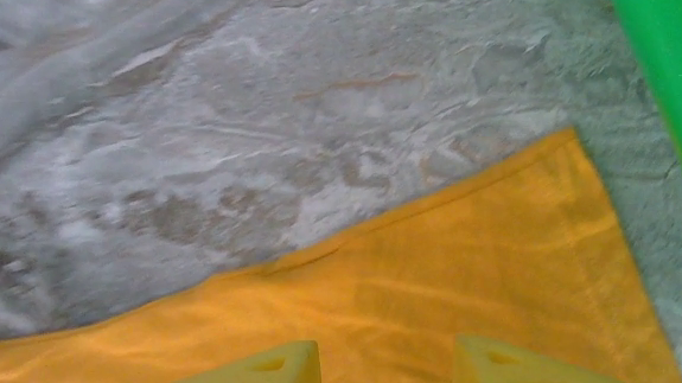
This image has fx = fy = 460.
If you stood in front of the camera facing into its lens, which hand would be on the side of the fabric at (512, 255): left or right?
Left.
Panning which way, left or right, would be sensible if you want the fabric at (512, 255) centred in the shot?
Right.
